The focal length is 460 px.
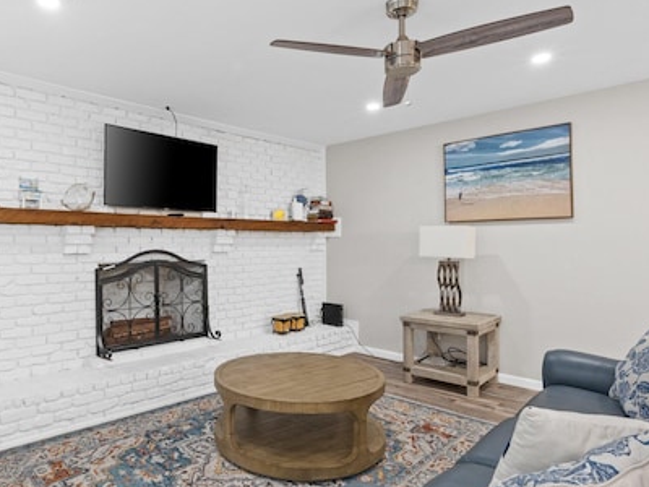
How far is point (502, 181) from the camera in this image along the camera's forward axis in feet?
13.8

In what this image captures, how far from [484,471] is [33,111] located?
3.41 m

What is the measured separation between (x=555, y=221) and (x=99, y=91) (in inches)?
147

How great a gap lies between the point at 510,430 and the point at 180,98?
3.08 meters

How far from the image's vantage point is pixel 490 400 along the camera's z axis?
12.3 ft

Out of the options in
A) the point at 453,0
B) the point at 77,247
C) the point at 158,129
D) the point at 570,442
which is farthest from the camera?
the point at 158,129

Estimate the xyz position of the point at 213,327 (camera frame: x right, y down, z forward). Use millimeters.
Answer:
(-1048, 777, 4130)

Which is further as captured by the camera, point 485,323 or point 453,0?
point 485,323

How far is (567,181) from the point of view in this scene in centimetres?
394

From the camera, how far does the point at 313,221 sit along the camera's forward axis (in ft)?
16.6

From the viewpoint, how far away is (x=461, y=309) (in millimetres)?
4457

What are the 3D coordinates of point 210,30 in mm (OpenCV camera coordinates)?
(-636, -1167, 2448)

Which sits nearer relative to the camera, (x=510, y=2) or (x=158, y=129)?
(x=510, y=2)

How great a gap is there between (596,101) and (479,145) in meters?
0.85

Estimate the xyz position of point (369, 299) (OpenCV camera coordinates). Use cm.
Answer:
(44, 60, 505)

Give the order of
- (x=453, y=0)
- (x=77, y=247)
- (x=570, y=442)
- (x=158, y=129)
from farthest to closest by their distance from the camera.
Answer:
(x=158, y=129) → (x=77, y=247) → (x=453, y=0) → (x=570, y=442)

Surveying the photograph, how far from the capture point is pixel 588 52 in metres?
3.11

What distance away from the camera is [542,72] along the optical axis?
11.2 ft

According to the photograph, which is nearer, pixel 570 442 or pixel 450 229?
pixel 570 442

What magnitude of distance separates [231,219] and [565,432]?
3.30 metres

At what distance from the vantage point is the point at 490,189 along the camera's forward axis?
4.27 metres

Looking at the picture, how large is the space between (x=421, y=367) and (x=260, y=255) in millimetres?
1843

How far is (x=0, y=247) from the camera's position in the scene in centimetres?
278
